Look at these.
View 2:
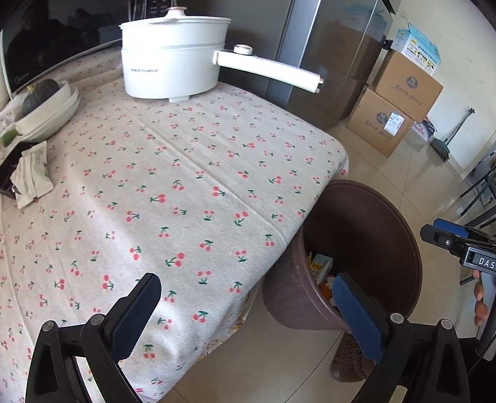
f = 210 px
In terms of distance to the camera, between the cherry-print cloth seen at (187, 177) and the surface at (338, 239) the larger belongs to the surface at (338, 239).
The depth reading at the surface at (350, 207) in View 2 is 14.6 inches.
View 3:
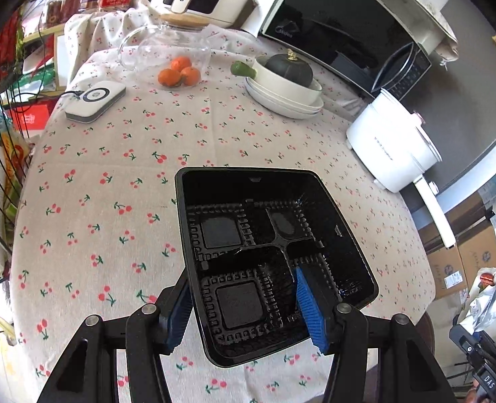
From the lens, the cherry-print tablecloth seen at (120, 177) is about 7.1 inches away.
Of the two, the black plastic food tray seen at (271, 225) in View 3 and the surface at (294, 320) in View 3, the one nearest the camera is the surface at (294, 320) in View 3.
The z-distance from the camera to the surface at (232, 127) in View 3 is 11.5 inches.
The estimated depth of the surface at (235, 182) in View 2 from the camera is 9.6 inches.
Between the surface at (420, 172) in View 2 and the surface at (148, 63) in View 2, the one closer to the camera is the surface at (148, 63) in View 2.
